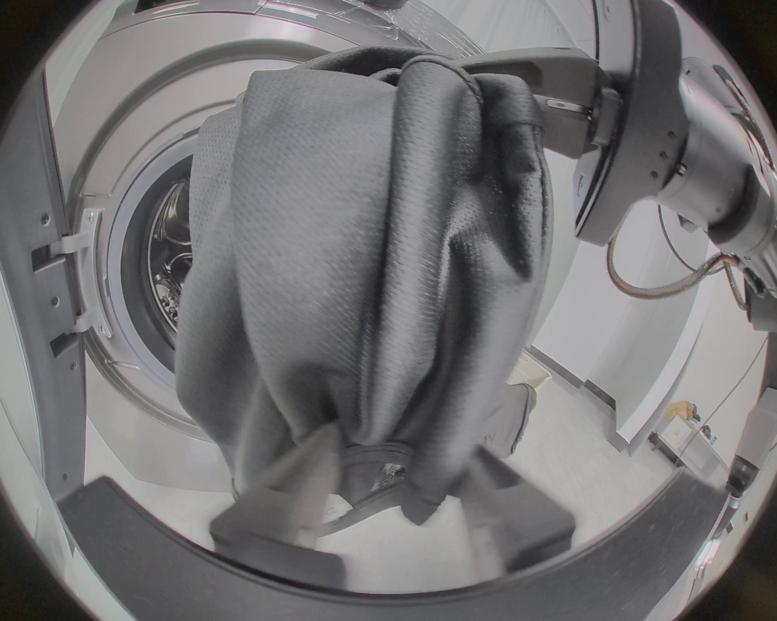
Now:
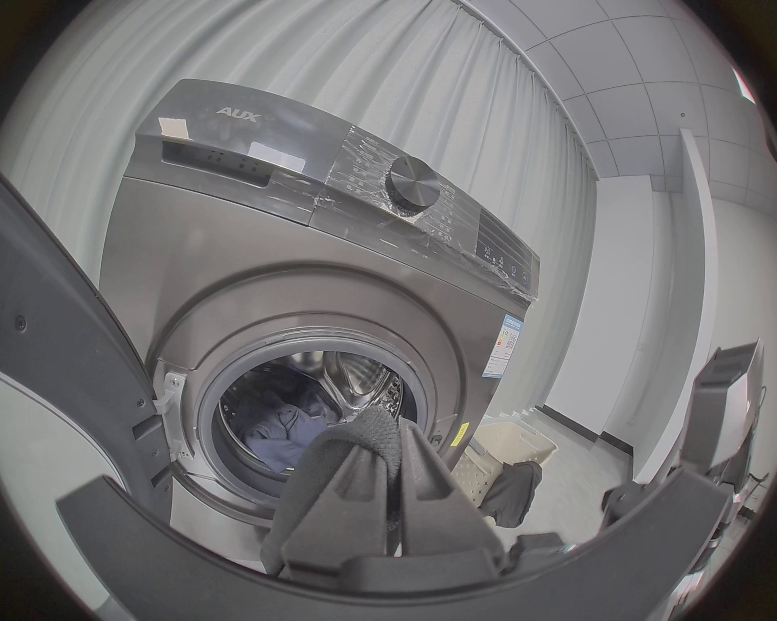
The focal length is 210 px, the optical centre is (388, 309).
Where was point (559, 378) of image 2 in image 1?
[550, 319]
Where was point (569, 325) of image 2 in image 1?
[565, 267]
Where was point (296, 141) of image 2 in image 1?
out of view
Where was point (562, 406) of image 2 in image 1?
[550, 348]
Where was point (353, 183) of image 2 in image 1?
out of view
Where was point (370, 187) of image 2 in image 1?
out of view
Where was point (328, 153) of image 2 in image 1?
out of view
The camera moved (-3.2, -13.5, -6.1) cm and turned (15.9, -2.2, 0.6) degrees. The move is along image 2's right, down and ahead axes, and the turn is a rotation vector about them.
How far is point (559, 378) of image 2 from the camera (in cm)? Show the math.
Same point in image 1: (550, 319)
Lens distortion: too large to triangulate
Depth ≈ 182.1 cm
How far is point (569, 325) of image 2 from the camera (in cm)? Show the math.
Same point in image 1: (565, 267)
Lens distortion: too large to triangulate
Depth ≈ 171.4 cm
